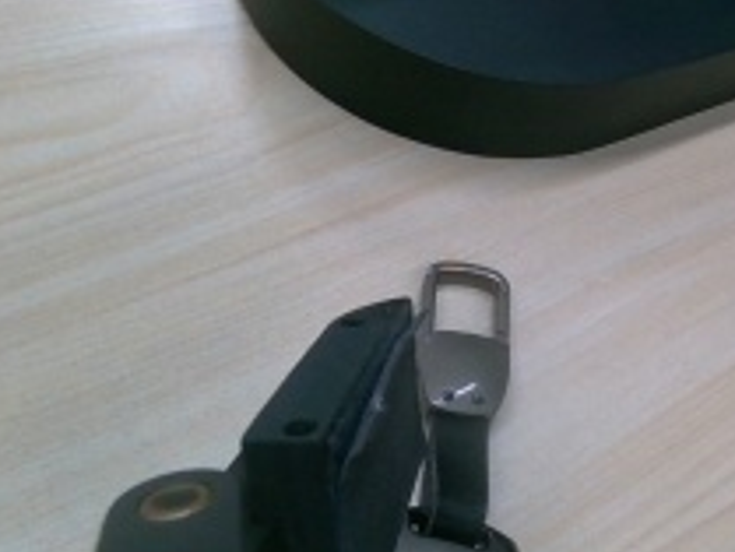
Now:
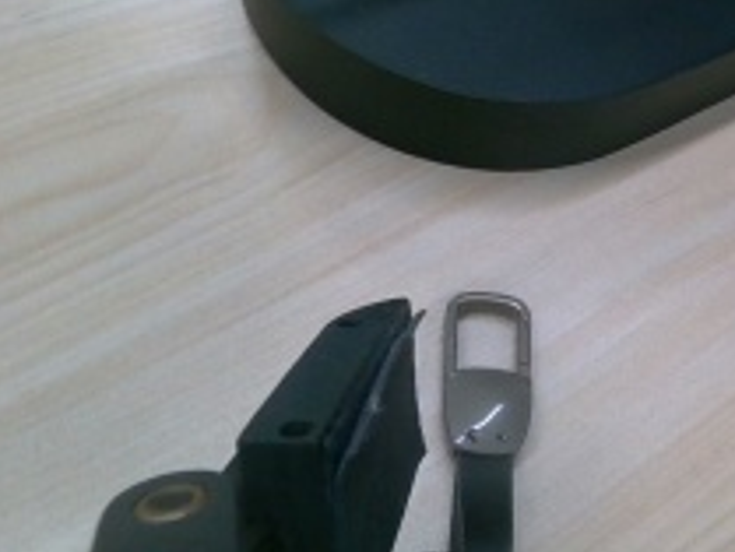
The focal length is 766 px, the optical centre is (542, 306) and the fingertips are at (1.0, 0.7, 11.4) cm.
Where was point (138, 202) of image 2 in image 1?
[112, 153]
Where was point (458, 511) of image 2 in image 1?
[432, 468]
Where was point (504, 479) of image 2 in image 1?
[479, 440]
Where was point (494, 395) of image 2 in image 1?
[470, 358]
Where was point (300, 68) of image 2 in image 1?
[290, 44]
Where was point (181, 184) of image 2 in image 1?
[158, 140]
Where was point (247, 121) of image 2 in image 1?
[231, 88]
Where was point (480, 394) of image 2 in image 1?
[456, 357]
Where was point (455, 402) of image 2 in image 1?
[432, 364]
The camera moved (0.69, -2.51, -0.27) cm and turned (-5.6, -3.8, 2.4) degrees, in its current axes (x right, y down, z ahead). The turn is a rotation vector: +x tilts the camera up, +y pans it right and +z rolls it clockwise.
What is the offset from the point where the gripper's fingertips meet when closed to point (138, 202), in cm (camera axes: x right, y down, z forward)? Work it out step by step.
Same point in image 1: (112, 153)
Lens distortion: small
Corrected for the turn = (112, 153) rotated by (5.6, 3.8, -2.4) degrees = (160, 97)
Disparity in y = 97 - 202 = -105 px
Pixels from centre = 97 - 306 = -209 px
Depth = (focal length * move down - pixels from centre * move ahead) / disparity = (766 * (-2.51) - (-209) * (-0.27)) / (-105) = (-1922.66 - 56.43) / (-105) = -1979.09 / (-105) = 18.8 cm
Right of the camera = (x - centre x) * depth / focal length = (138 - 542) * 18.8 / 766 = -9.9 cm
Down from the camera = (y - centre y) * depth / focal length = (202 - 306) * 18.8 / 766 = -2.6 cm
From the fingertips = (right, down, depth) - fingertips = (-9.9, -2.6, 18.8) - (1.0, 0.7, 11.4) = (-10.9, -3.3, 7.4) cm
Would the fingertips close on that exact spot? no
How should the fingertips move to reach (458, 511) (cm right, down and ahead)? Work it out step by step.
Same point in image 1: (432, 468)
Lens distortion: small
Corrected for the turn = (432, 468) rotated by (5.6, 3.8, -2.4) degrees = (490, 394)
Disparity in y = 394 - 511 = -117 px
Pixels from centre = 394 - 306 = 88 px
Depth = (focal length * move down - pixels from centre * move ahead) / disparity = (766 * (-2.51) - 88 * (-0.27)) / (-117) = (-1922.66 - (-23.76)) / (-117) = -1898.9 / (-117) = 16.2 cm
Right of the camera = (x - centre x) * depth / focal length = (458 - 542) * 16.2 / 766 = -1.8 cm
Down from the camera = (y - centre y) * depth / focal length = (511 - 306) * 16.2 / 766 = 4.3 cm
From the fingertips = (right, down, depth) - fingertips = (-1.8, 4.3, 16.2) - (1.0, 0.7, 11.4) = (-2.8, 3.6, 4.8) cm
Would the fingertips close on that exact spot? no
